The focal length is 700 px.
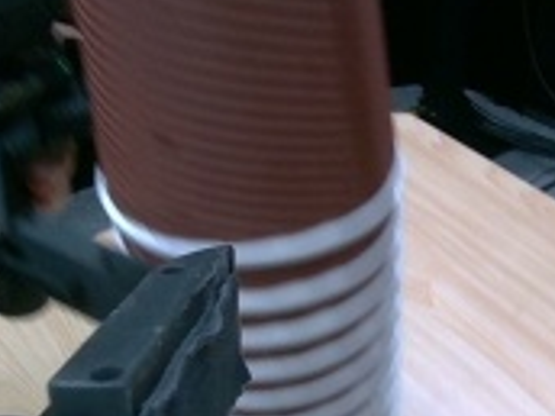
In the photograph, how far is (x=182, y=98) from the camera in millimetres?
165

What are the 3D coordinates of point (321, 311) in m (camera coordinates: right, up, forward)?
(0.013, -0.029, 0.195)

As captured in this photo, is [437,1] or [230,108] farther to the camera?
[437,1]

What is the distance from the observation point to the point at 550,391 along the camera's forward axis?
0.454 m

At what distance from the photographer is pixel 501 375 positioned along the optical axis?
1.541 feet

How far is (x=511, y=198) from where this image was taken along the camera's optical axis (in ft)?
2.065

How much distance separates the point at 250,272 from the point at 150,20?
0.065 m

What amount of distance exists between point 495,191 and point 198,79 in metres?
0.525

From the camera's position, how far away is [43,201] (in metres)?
0.232

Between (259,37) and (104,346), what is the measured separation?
10.0 cm

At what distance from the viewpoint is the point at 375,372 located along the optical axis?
8.85 inches

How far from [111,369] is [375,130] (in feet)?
0.415

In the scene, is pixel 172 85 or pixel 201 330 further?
pixel 172 85

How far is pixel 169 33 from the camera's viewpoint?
0.159 meters

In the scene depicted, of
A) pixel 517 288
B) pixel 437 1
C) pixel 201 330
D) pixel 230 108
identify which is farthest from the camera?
pixel 437 1

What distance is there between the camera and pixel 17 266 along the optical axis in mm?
200

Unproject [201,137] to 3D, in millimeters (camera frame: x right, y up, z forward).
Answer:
(-16, 16, 168)

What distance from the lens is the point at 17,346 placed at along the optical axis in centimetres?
55.1

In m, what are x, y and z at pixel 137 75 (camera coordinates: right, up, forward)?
(-0.031, 0.030, 0.168)

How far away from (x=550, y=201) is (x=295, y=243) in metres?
0.502

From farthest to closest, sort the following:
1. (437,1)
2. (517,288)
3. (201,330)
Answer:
(437,1) > (517,288) > (201,330)

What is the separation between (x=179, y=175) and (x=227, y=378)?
91 millimetres
